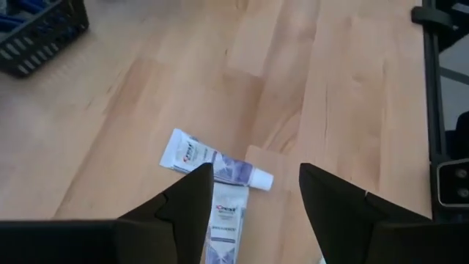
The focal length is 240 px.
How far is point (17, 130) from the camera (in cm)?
21.0
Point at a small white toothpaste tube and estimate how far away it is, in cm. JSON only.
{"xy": [186, 154], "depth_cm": 21.4}
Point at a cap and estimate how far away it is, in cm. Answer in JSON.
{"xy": [261, 182], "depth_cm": 20.4}
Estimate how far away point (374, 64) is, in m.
0.29
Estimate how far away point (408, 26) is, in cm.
32.6
